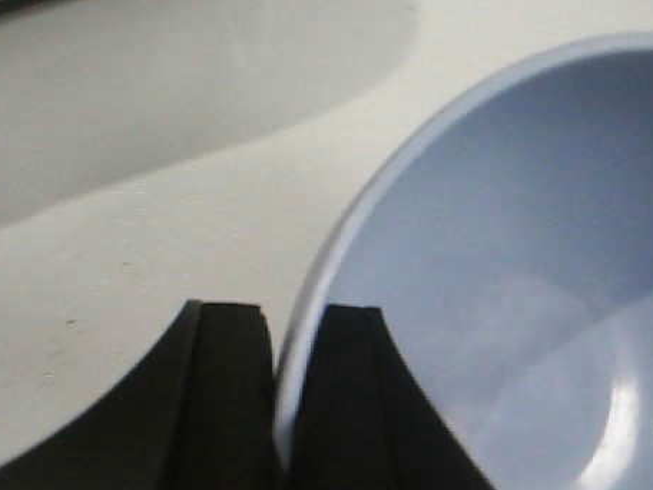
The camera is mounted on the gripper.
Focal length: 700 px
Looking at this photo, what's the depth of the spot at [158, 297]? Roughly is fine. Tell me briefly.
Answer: Around 0.29 m.
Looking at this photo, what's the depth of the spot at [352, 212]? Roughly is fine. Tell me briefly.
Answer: Around 0.13 m.
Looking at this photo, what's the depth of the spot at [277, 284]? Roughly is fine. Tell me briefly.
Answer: Around 0.29 m.
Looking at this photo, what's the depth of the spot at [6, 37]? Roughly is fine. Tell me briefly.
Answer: Around 0.31 m.
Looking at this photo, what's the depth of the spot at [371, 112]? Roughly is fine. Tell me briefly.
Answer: Around 0.31 m.
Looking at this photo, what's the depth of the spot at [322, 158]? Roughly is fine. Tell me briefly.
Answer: Around 0.30 m.
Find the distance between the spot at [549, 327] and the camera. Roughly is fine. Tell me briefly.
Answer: Estimated at 0.17 m.
